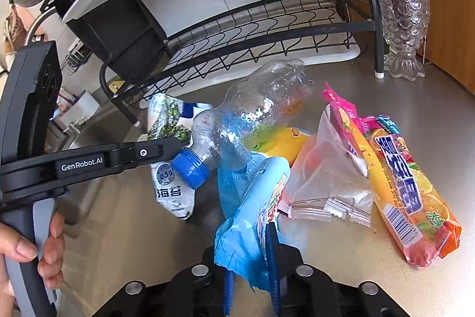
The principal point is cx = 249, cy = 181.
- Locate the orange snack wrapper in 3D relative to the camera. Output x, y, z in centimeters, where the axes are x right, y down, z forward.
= (10.8, 2.6, 10.5)
